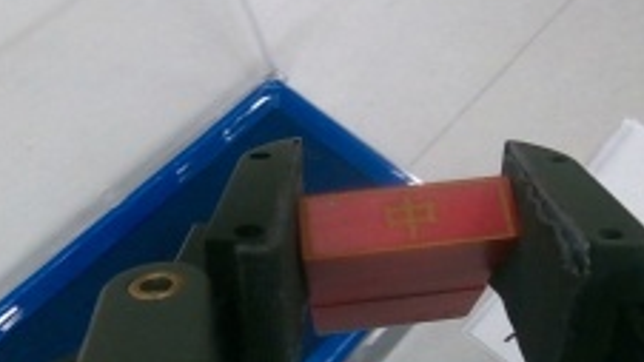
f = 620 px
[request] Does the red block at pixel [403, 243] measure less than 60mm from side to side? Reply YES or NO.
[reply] YES
